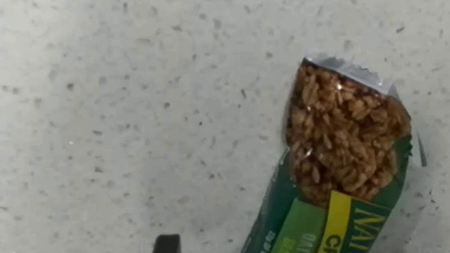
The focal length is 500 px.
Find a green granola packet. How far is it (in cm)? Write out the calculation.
Position in the image: (332, 196)
Opposite edges: (265, 195), (377, 234)
Size in the image = sqrt((377 - 265)^2 + (234 - 195)^2) = 119 px
Actual size: about 4.2 cm
Distance = focal length * actual size / size in the image = 500 * 4.2 / 119 = 17.6 cm
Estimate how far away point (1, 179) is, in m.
0.174
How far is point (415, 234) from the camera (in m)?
0.207
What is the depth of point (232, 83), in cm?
17.3
